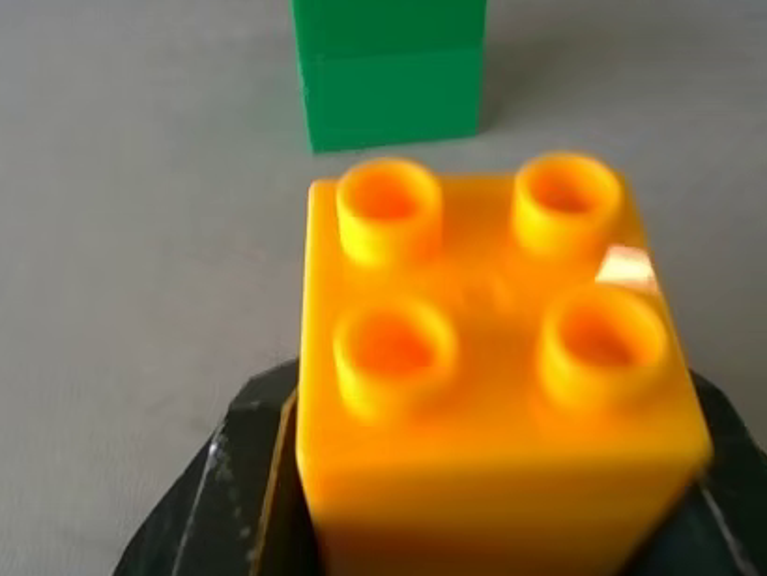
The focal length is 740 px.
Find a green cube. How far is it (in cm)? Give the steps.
Location: (386, 19)
Opposite edges: (294, 20), (485, 20)
Size in the image = 485 − 294 = 191 px
Real size ≈ 3.1 cm
Distance = focal length × real size / size in the image = 740 × 3.1 / 191 = 12.0 cm
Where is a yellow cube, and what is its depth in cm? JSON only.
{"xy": [489, 393], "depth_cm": 6.4}
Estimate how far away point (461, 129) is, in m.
0.136
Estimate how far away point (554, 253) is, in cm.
7.4
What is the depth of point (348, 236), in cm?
7.3
